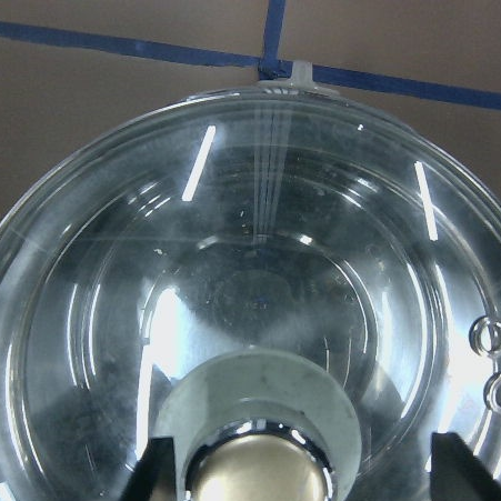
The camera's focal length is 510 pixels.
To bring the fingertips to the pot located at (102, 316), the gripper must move 8.2 cm to the left, 3.1 cm up and 6.6 cm forward.
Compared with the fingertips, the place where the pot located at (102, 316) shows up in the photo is higher.
